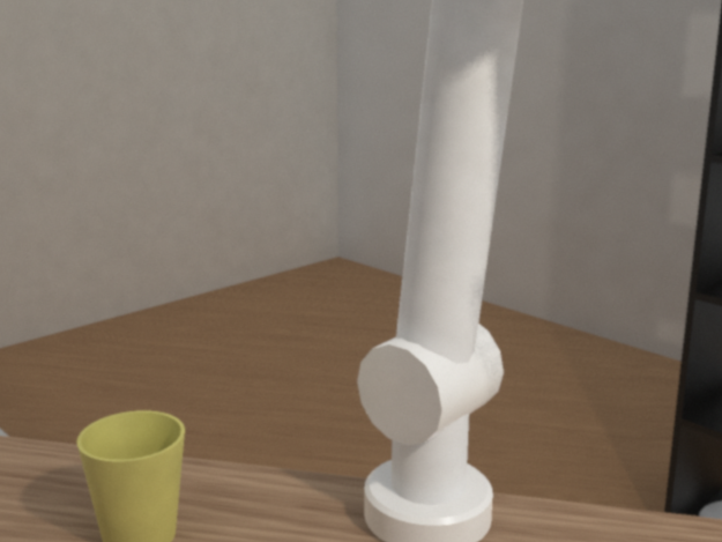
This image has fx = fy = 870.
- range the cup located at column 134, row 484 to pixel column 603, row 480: 191.4 cm
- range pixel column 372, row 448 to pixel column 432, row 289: 191.4 cm
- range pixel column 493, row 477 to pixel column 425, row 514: 171.7 cm
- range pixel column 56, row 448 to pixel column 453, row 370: 45.5 cm
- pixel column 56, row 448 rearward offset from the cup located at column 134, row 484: 20.4 cm
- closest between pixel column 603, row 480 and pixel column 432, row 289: pixel column 432, row 289
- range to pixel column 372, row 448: 253.4 cm
